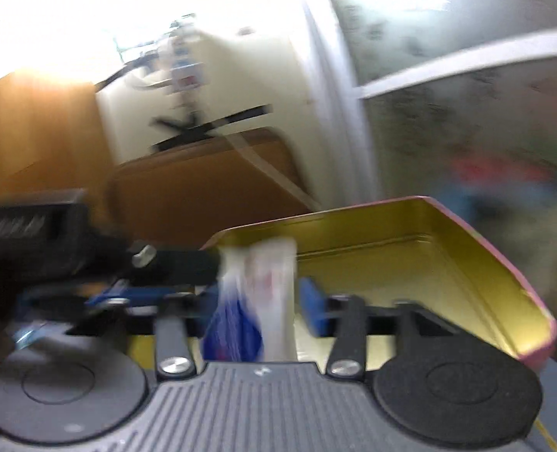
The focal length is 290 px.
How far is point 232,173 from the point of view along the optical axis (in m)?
0.457

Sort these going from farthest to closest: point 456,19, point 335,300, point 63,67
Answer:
point 63,67 → point 456,19 → point 335,300

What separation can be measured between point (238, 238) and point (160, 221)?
15.2 cm

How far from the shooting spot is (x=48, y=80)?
0.359 metres

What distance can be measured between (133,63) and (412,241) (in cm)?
54.1

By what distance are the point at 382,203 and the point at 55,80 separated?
602 mm

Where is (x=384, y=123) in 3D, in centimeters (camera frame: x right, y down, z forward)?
(17.8, -16.9, 43.5)

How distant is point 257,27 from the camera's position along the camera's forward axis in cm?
46.0

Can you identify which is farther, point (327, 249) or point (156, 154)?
point (156, 154)

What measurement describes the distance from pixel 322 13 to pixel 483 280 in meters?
0.502

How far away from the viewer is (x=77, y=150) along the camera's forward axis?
413 mm

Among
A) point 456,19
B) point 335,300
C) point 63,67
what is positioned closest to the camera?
point 335,300

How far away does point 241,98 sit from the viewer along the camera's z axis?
48.3 cm

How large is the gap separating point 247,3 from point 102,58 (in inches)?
11.92

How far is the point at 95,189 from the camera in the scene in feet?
1.441

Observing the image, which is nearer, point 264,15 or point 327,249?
point 327,249

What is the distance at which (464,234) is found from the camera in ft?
0.801

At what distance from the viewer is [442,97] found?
29.5 centimetres

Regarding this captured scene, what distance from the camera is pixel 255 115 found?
1.616ft

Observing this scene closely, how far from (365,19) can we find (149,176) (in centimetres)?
43.9

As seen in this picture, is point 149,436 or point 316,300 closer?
point 149,436

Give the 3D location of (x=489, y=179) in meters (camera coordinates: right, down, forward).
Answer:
(0.253, -0.053, 0.273)

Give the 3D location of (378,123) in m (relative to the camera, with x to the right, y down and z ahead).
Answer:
(0.173, -0.173, 0.451)
